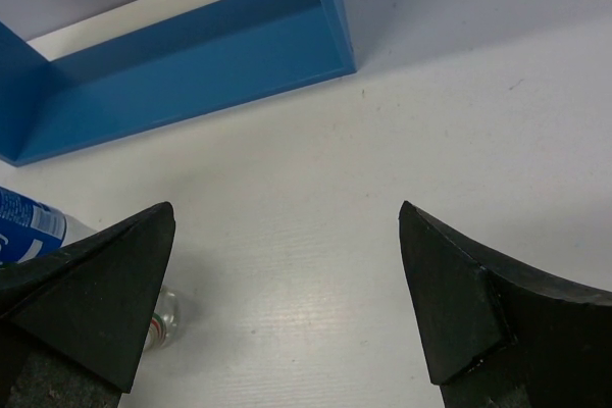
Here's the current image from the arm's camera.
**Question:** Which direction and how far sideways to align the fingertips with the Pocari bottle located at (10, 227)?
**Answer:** About 221 mm left.

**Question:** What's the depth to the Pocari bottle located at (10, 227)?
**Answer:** 311 mm, roughly.

